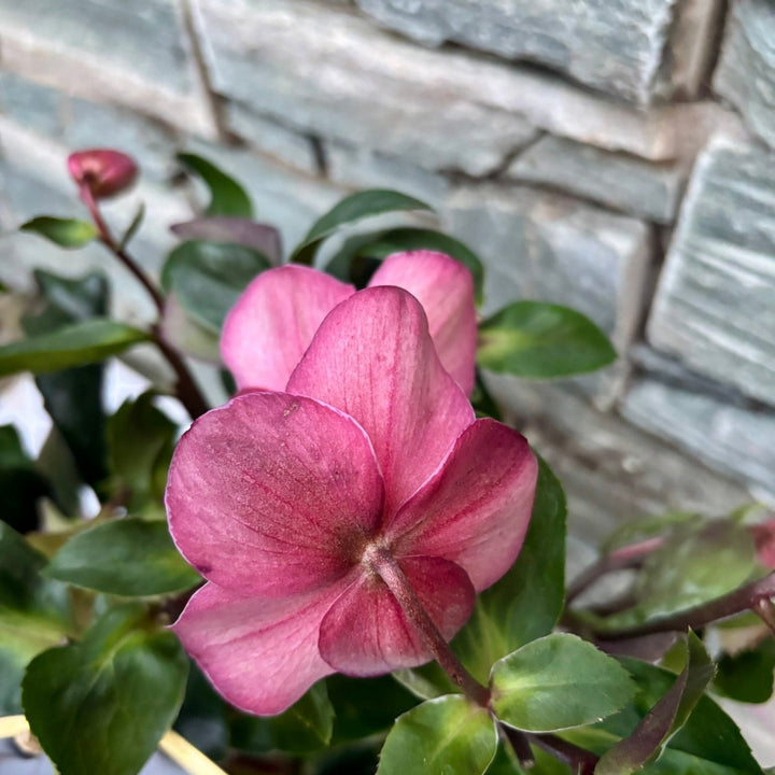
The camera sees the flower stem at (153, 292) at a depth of 31.1 cm.
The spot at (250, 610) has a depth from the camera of 21.3 cm.
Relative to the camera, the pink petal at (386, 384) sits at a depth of 20.7 cm.
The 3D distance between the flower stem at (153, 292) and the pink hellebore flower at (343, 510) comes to 12.5 cm.
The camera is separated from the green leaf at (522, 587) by 24.9 cm.
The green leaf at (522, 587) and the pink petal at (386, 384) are 6.3 cm apart.
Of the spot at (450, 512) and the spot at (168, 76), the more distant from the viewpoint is the spot at (168, 76).
